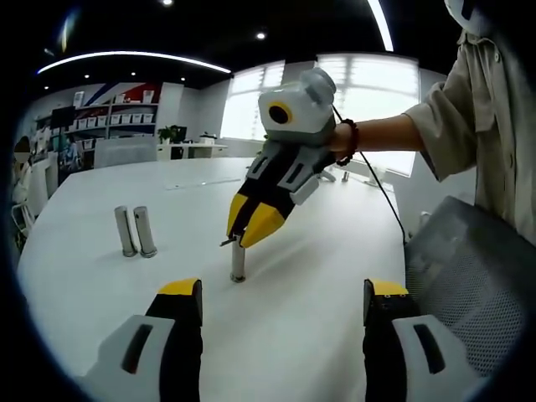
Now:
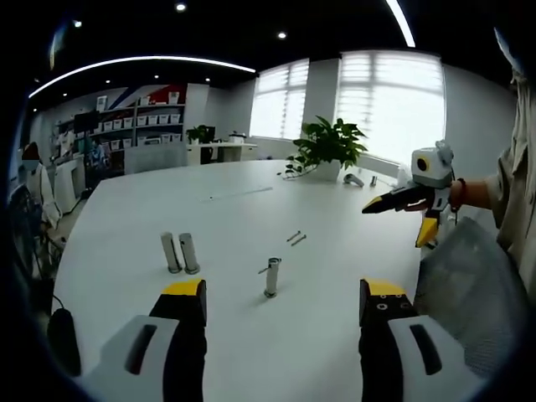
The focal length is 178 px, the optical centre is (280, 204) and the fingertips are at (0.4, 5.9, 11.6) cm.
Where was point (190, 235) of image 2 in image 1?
[145, 209]
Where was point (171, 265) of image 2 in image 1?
[126, 249]
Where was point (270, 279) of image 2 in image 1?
[236, 264]
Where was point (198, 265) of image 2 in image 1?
[154, 247]
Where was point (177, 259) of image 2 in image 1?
[132, 242]
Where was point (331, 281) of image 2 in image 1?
[308, 268]
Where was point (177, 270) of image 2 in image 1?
[132, 253]
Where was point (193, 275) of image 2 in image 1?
[150, 259]
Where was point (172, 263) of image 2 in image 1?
[127, 246]
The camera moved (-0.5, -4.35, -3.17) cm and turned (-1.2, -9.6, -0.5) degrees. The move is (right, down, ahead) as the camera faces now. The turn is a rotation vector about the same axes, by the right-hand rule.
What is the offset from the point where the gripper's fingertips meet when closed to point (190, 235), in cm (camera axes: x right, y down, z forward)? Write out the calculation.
In image 1: (145, 209)
Lens distortion: too large to triangulate
Estimated depth ≈ 23.2 cm
Right of the camera ≈ -13.0 cm
Down from the camera ≈ 4.6 cm
Offset = (right, down, depth) − fingertips = (-13.0, 4.6, 23.2) − (0.4, 5.9, 11.6) = (-13.4, -1.3, 11.6) cm
Between the fingers? no
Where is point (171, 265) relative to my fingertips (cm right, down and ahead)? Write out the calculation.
In image 1: (126, 249)
Lens distortion: too large to triangulate
Estimated depth ≈ 22.9 cm
Right of the camera ≈ -17.2 cm
Down from the camera ≈ 9.7 cm
Offset = (right, down, depth) − fingertips = (-17.2, 9.7, 22.9) − (0.4, 5.9, 11.6) = (-17.6, 3.8, 11.3) cm
Between the fingers? no
